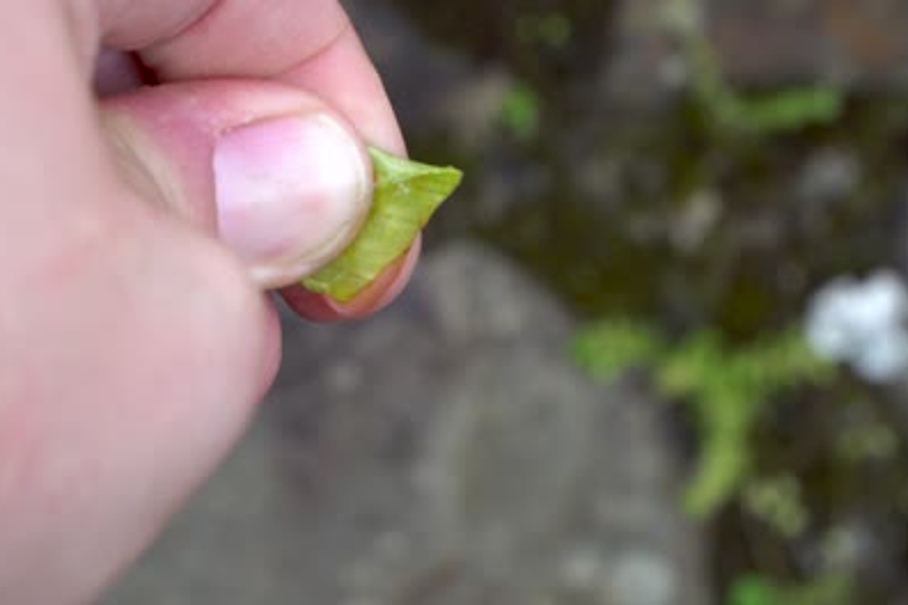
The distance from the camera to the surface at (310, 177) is 187 millimeters.
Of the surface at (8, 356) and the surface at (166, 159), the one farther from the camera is the surface at (166, 159).
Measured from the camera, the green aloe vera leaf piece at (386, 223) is 199 millimeters away.
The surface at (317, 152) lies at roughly 188 millimeters from the camera.
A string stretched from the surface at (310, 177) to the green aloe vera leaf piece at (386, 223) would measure 14 millimeters.
